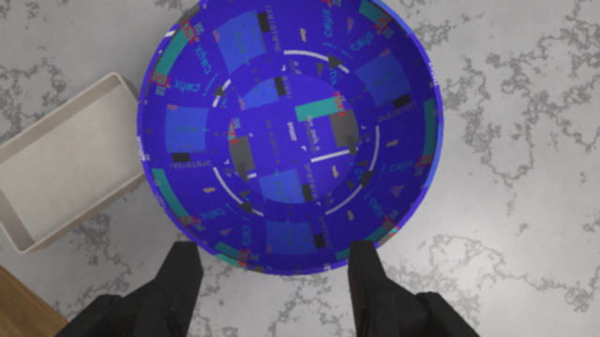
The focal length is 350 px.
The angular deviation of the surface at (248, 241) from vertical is 22°.
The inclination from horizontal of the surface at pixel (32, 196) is 0°.
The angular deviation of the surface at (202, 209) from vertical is 21°.
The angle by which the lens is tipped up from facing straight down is 3°.
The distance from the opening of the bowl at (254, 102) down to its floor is 2.6 inches.
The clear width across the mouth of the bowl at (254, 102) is 6.0 inches.
